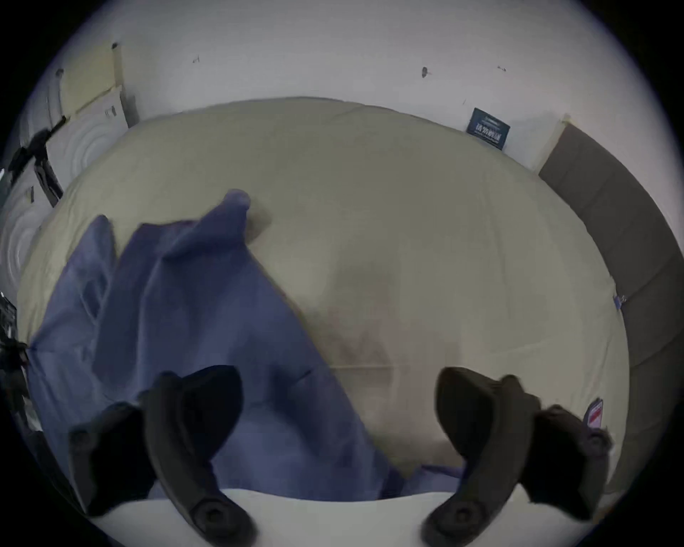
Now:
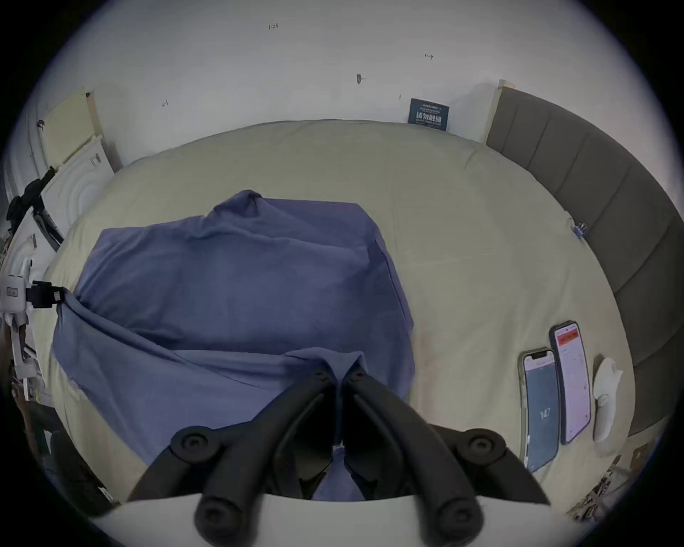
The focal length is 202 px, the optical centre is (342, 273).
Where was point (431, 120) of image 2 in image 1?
[490, 135]
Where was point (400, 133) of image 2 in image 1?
[462, 145]
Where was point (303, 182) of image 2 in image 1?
[372, 187]
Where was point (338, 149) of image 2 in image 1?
[406, 149]
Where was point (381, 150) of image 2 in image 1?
[453, 163]
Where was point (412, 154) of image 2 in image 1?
[485, 177]
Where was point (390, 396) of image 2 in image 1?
on the gripper
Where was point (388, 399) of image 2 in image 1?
on the gripper
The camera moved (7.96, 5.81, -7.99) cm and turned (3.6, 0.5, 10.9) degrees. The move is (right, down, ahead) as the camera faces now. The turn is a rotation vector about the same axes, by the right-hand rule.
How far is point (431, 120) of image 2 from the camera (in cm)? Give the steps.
In image 1: (490, 135)
Lens distortion: too large to triangulate
Depth by eye ≈ 65.5 cm
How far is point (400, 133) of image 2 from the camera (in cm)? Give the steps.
In image 1: (462, 145)
Lens distortion: too large to triangulate
Depth by eye ≈ 52.8 cm
